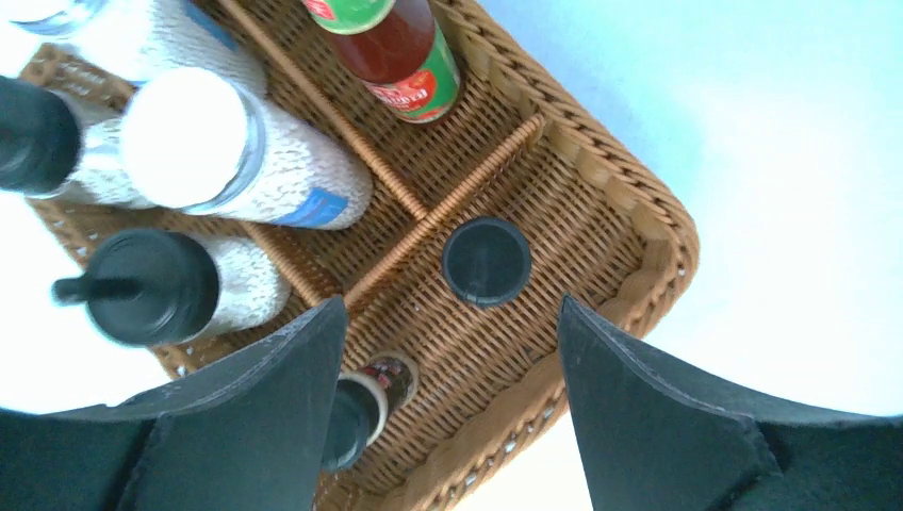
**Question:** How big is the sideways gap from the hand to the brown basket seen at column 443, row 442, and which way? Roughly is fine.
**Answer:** 6 mm to the left.

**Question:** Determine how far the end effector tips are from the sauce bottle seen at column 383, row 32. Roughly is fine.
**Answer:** 130 mm.

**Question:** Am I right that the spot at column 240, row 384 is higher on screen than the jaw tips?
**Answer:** No.

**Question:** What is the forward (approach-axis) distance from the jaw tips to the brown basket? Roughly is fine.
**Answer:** 16 mm.

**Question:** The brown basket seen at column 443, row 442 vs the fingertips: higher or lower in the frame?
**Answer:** Lower.

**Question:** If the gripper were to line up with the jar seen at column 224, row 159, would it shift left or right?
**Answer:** Left.

